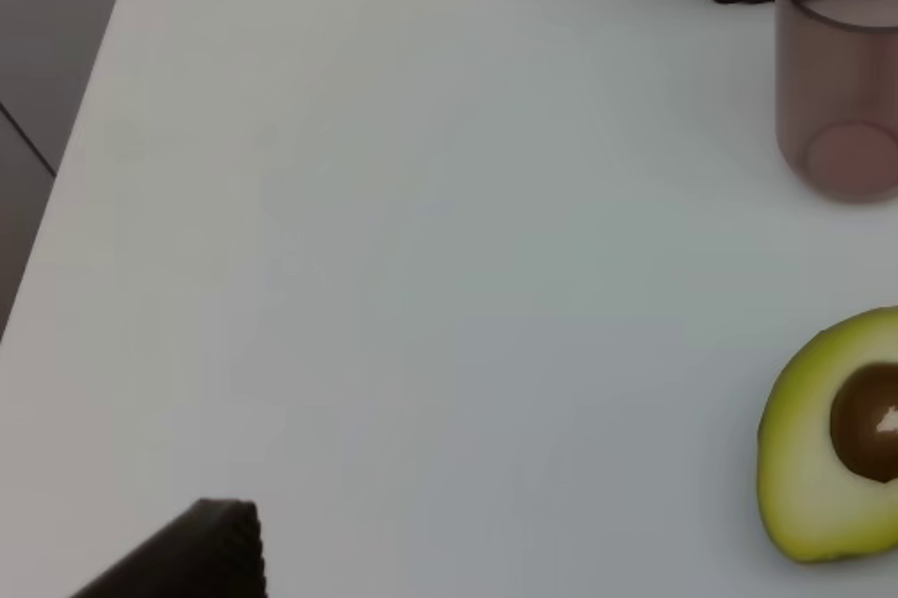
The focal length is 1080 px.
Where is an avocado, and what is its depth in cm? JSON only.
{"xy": [879, 431], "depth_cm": 29.0}
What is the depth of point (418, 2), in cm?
47.0
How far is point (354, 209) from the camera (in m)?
0.409
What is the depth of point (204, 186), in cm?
42.3
